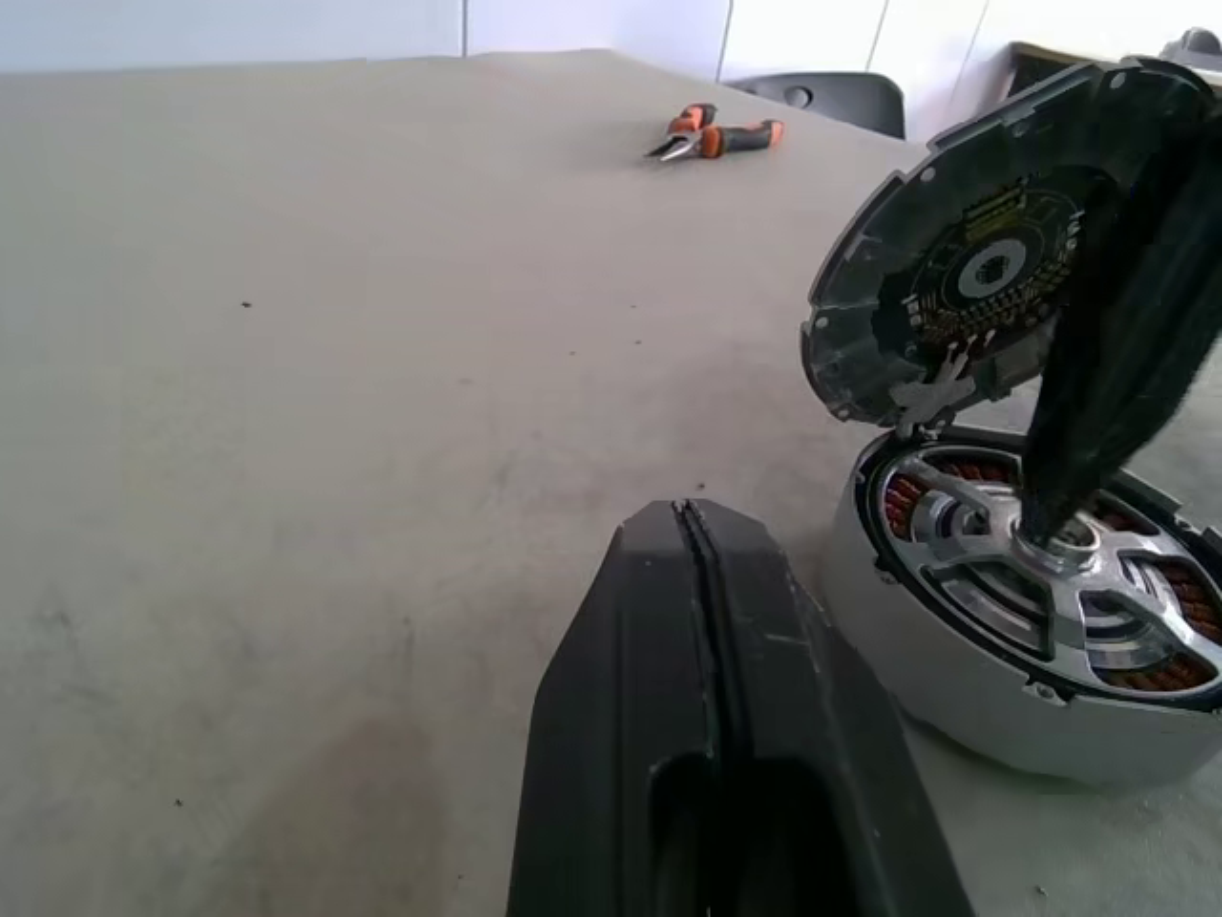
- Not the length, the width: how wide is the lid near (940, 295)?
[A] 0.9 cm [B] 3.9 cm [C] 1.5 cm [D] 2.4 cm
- B
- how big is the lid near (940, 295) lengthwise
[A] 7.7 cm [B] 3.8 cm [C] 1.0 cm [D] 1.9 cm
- A
